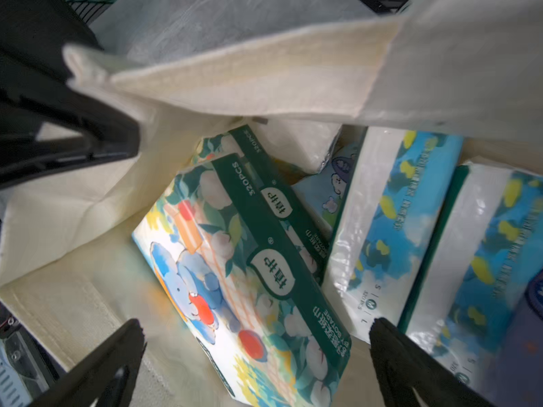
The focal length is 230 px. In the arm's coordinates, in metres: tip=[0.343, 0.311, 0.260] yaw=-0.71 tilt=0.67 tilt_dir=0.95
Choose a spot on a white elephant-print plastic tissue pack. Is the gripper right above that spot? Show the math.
White elephant-print plastic tissue pack: at (229, 275)
Where the gripper would land: (257, 311)
Gap right in the image ≈ -0.015 m
Gap up in the image ≈ 0.019 m
Image right, in the arm's axes = (cos(yaw), sin(yaw)) = (cos(-0.71), sin(-0.71)) = (0.758, -0.652)
Image up, in the arm's axes = (-sin(yaw), cos(yaw)) = (0.652, 0.758)
Move = gap right × image right + gap up × image up = -0.015 × (0.758, -0.652) + 0.019 × (0.652, 0.758) = (0.001, 0.024) m
Target = tip + move = (0.343, 0.311) + (0.001, 0.024) = (0.344, 0.335) m
Length of the move = √(0.001² + 0.024²) = 0.024 m
Lined up (within 0.02 m)? 0.024 ≥ 0.02, so no
